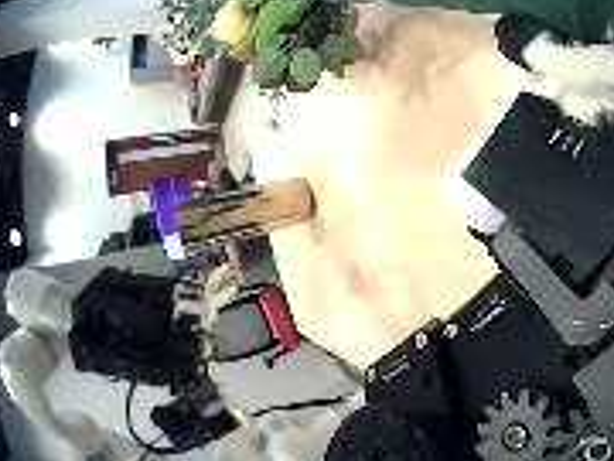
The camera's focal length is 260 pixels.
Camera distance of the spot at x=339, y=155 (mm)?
441 mm

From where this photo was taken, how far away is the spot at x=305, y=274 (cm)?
71.1 cm

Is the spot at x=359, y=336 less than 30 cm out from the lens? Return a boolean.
false

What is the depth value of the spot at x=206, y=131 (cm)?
386.0 cm

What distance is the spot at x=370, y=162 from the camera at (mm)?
379 mm

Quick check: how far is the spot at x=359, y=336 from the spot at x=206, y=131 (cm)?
413.8 cm

